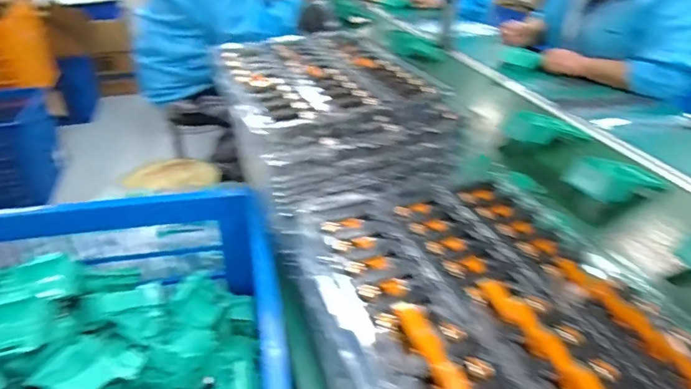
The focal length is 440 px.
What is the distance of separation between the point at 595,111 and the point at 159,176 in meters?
1.310

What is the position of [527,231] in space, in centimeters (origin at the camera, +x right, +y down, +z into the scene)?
(18.8, 3.8, 45.7)

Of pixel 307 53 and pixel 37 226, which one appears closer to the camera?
pixel 37 226

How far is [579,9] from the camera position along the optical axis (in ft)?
4.545

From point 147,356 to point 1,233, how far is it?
269mm

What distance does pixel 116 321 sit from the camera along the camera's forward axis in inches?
23.34

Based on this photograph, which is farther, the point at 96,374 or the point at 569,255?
the point at 96,374

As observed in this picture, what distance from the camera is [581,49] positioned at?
4.514 feet

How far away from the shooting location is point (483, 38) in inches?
62.06

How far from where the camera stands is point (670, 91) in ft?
4.146

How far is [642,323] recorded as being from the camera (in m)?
0.352

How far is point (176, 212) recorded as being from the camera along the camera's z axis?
2.226 feet

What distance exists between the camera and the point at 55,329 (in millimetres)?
543

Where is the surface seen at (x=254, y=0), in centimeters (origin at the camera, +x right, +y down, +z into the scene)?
(-30.6, -65.1, 148.4)

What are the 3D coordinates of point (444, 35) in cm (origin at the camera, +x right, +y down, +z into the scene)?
(36.7, -59.2, 164.5)

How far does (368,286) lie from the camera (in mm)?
382

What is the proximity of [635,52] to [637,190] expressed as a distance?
664mm

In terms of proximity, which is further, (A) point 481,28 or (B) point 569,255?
(A) point 481,28

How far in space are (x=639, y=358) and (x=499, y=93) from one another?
1104 millimetres

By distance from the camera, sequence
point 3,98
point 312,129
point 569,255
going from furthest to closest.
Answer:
point 3,98, point 312,129, point 569,255

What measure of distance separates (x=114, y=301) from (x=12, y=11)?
2.290 m

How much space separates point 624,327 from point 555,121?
76.7cm

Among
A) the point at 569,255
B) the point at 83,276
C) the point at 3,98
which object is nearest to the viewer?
the point at 569,255
